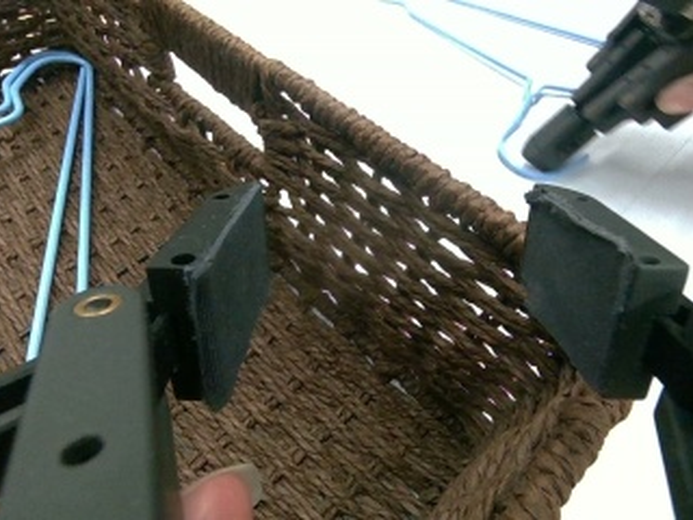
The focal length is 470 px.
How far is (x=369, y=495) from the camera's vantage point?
18.7cm

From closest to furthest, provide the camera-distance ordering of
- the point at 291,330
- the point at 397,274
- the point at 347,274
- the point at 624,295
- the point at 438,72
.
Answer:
the point at 624,295
the point at 397,274
the point at 347,274
the point at 291,330
the point at 438,72

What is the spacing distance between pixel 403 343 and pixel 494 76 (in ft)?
0.867

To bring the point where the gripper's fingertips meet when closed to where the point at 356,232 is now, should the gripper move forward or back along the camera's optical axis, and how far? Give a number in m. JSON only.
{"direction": "forward", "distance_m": 0.069}

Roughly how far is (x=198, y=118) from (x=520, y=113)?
0.232 metres

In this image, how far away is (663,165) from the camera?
31.5cm

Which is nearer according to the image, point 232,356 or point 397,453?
point 232,356

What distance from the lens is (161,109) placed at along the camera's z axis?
246mm

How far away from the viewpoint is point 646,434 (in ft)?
0.685

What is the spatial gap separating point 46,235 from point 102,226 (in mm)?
28

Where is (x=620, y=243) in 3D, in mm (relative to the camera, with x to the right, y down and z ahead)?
(47, -3, 79)

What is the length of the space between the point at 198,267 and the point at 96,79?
1.029 feet

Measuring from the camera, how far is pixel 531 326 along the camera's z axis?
13.3 cm

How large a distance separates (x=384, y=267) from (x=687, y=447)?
4.50 inches

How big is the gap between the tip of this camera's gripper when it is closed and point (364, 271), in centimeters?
7.8

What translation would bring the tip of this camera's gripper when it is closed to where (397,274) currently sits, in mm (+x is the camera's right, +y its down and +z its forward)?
(10, 10, 60)

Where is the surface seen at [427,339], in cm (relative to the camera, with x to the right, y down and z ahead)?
(3.0, 2.9, 17.4)

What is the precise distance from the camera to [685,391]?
0.230 ft

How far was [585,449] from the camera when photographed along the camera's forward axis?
0.088m

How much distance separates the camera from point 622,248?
7.8 cm

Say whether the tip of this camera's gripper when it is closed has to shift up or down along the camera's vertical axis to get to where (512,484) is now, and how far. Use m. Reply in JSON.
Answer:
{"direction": "down", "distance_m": 0.049}

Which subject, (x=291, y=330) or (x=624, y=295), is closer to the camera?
(x=624, y=295)

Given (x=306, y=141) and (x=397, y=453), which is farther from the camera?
(x=397, y=453)

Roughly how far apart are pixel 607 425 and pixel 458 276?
0.213ft

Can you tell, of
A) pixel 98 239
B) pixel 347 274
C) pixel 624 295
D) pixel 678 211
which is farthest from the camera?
pixel 678 211

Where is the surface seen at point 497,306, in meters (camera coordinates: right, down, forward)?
(0.045, 0.014, 0.139)

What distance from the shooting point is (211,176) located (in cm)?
24.9
